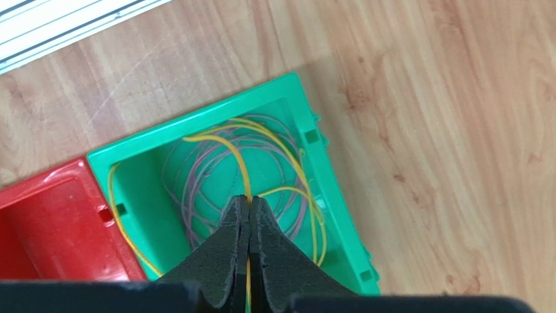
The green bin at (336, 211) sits 232 millimetres from the camera.
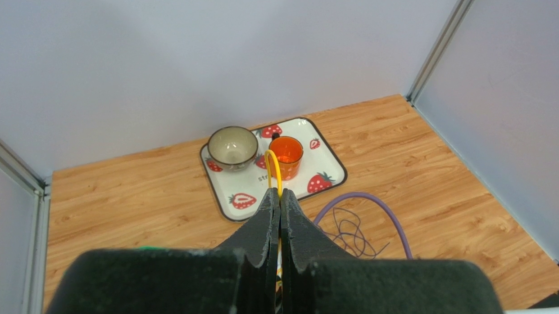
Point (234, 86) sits 759 millimetres from the camera.
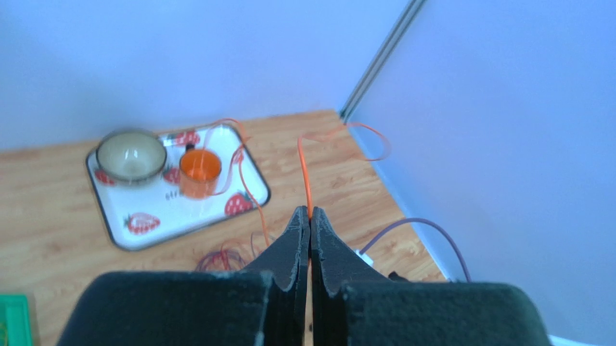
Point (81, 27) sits 505 millimetres from the camera.
